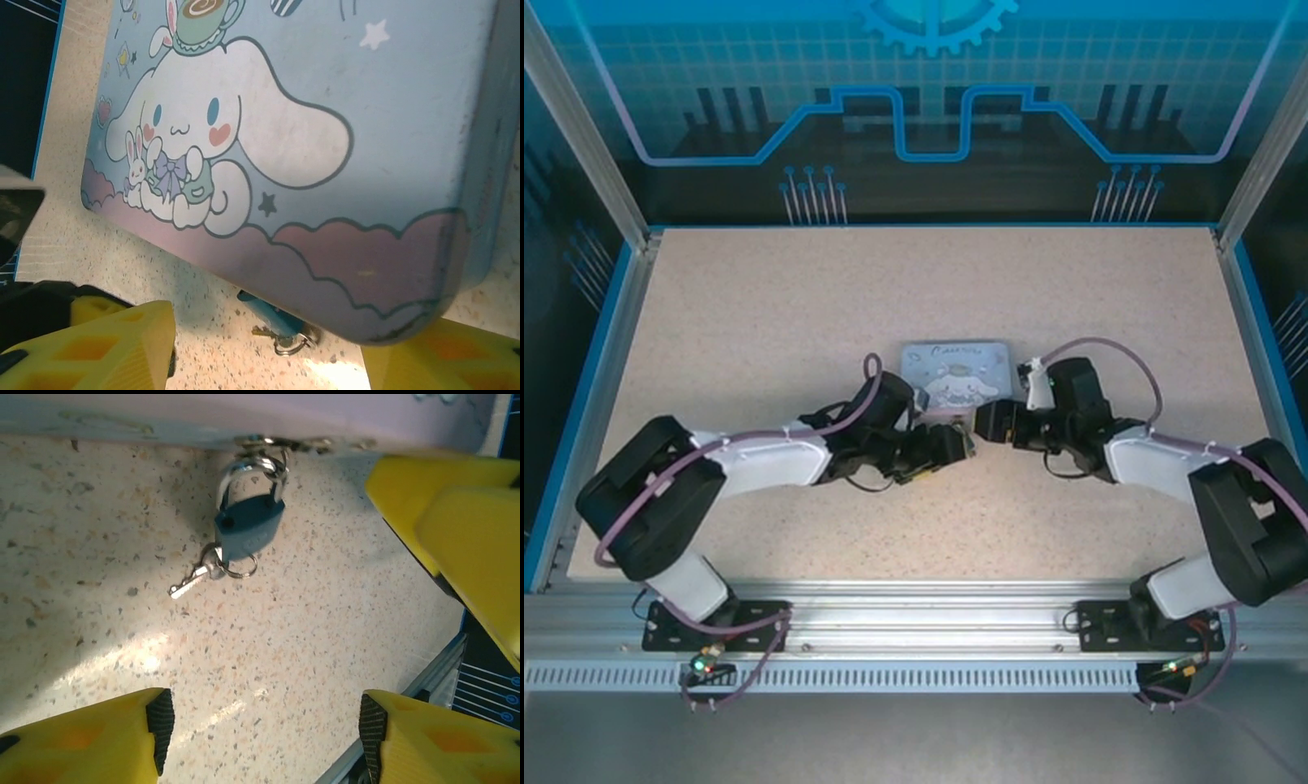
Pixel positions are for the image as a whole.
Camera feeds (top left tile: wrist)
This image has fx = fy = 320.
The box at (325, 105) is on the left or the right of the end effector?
I'm going with right.

